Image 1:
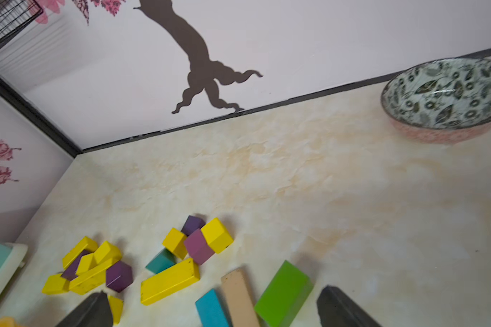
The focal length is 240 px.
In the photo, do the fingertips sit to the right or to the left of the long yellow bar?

Right.

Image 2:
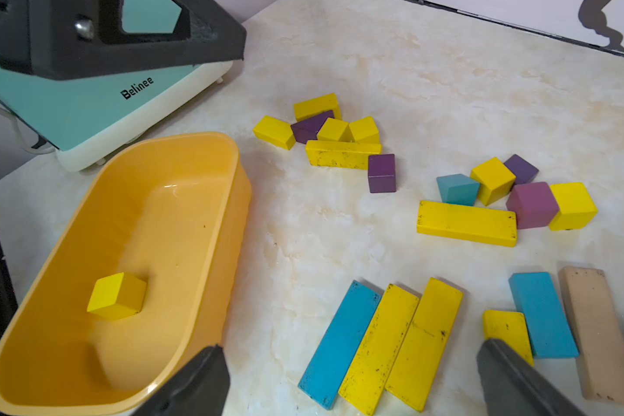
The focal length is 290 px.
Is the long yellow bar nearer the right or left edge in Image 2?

Right.

